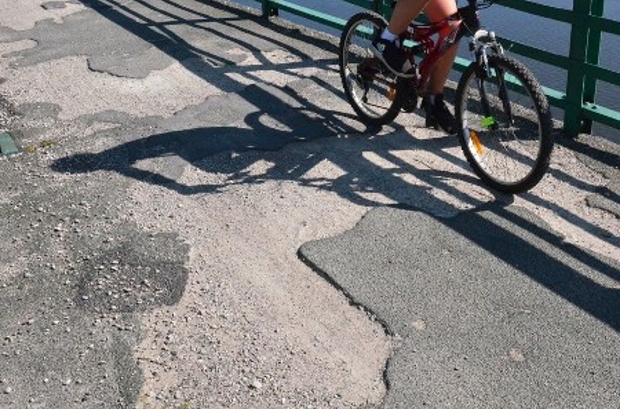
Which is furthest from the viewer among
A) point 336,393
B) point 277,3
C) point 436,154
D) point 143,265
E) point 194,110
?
point 277,3

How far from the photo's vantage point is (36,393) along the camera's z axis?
327 cm

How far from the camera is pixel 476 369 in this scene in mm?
3259

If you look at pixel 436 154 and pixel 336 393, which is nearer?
pixel 336 393

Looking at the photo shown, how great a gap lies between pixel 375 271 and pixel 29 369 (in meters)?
1.67

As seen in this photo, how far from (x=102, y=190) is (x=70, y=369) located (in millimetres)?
1870

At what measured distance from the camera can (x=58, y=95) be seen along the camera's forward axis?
23.2 feet

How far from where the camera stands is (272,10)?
9587mm

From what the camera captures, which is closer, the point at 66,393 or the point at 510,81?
the point at 66,393

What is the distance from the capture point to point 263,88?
22.8 ft

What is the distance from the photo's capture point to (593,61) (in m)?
5.34

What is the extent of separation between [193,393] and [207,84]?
172 inches

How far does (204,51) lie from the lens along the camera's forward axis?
27.1 ft

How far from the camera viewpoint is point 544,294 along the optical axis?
3.74 metres

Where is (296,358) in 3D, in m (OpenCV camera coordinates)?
(-0.06, 0.66, 3.39)

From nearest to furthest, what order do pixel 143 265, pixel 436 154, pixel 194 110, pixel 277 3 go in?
pixel 143 265 < pixel 436 154 < pixel 194 110 < pixel 277 3

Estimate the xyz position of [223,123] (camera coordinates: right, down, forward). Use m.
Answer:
(-0.66, -0.63, 6.16)

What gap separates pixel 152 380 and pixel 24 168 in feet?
8.95

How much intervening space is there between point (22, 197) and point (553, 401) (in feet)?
11.4

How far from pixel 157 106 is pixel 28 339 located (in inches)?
130

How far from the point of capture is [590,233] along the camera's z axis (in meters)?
4.26

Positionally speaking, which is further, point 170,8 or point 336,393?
point 170,8

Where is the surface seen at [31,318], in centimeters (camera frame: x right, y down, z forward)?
(-131, 54, 377)
